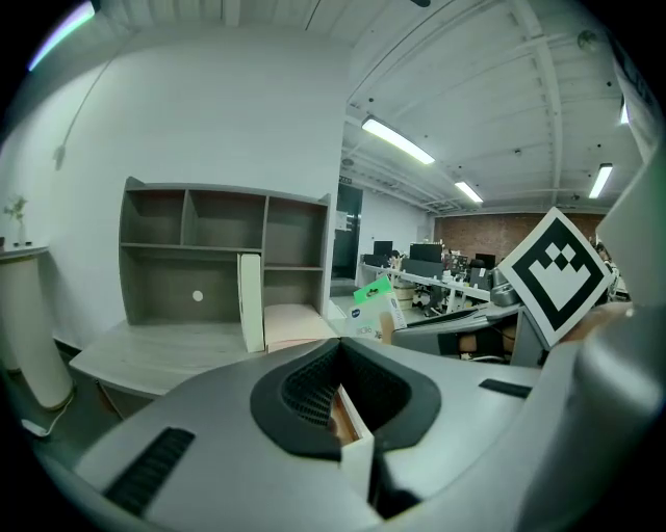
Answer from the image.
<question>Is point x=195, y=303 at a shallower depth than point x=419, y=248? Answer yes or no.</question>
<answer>Yes</answer>
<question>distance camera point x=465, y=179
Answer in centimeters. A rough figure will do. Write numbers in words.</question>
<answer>Two hundred sixty-seven centimetres</answer>
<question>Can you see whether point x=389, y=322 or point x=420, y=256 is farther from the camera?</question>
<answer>Point x=420, y=256</answer>
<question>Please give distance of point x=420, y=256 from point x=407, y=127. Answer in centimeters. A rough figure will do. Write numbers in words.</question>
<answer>Two hundred centimetres</answer>
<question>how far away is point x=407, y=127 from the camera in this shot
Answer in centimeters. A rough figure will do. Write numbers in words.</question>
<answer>One hundred sixty-nine centimetres</answer>
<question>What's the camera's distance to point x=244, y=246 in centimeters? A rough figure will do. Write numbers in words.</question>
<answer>Sixty-three centimetres</answer>
